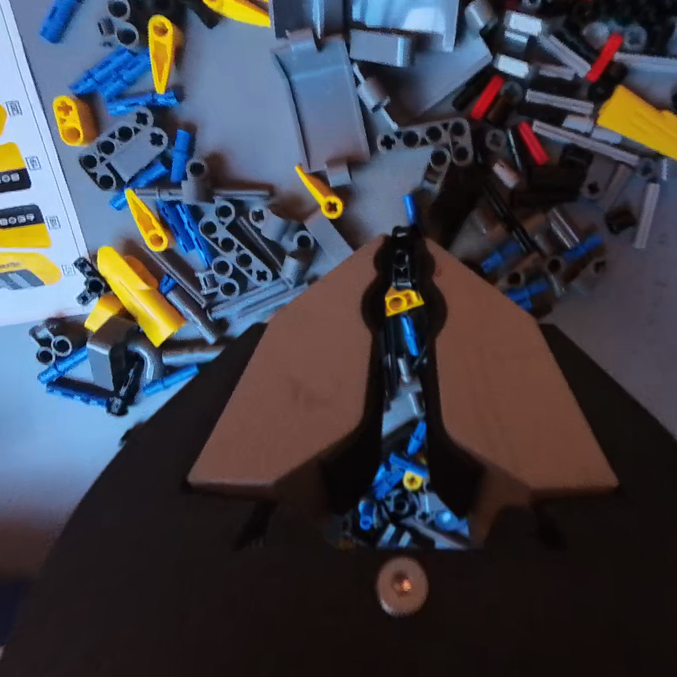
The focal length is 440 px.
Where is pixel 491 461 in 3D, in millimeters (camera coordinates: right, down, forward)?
(24, 19, 67)

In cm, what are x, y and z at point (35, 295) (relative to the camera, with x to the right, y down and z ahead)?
(-11.0, -1.9, 18.4)

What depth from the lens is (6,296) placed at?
0.610 ft

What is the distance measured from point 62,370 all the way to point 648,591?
19.7cm

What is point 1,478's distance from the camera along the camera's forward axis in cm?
21.5

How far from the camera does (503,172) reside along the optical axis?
0.447 feet

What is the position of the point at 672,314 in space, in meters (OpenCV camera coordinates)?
(0.130, -0.009, 0.149)

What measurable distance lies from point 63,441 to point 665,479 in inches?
8.42

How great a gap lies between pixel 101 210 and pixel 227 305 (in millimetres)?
56

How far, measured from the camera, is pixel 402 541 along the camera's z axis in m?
0.194

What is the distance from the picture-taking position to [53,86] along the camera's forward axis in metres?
0.156

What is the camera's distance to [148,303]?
0.169 metres

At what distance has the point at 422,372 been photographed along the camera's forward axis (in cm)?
16.6

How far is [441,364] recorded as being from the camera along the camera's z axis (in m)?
0.084

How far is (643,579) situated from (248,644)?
0.153 ft

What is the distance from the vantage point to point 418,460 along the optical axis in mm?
181

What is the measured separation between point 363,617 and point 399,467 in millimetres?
130
